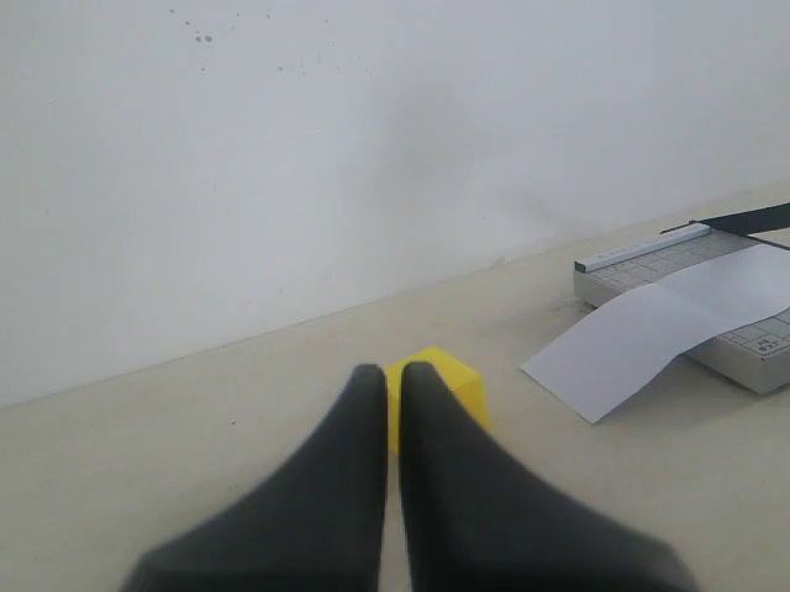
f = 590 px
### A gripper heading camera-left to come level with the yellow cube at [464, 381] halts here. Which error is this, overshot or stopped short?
overshot

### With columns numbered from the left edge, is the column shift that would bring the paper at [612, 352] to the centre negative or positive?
negative

